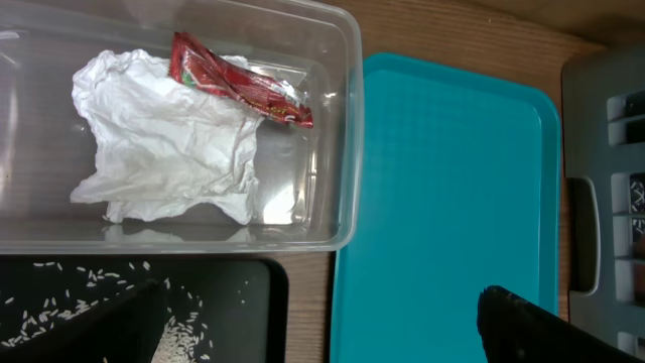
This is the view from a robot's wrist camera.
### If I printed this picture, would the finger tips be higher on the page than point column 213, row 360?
yes

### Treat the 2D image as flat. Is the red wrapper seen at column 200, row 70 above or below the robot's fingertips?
above

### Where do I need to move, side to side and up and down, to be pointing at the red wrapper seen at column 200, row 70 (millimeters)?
left by 107, up by 36

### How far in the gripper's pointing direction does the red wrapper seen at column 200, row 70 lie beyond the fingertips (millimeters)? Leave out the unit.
225

